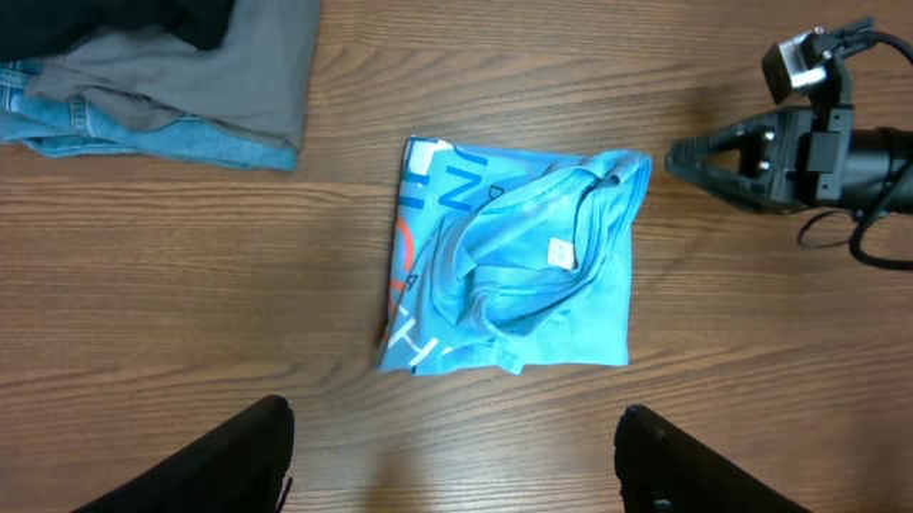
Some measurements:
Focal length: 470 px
Getting the fingertips onto the gray garment @ <153, 80> requires moving 219 mm to the left, 42 mm up and 281 mm forward.
The along-axis distance from the fingertips to the black garment @ <46, 26> works out to 249 mm.
Pointing the TCP at the black garment @ <46, 26> means moving it in the image up.
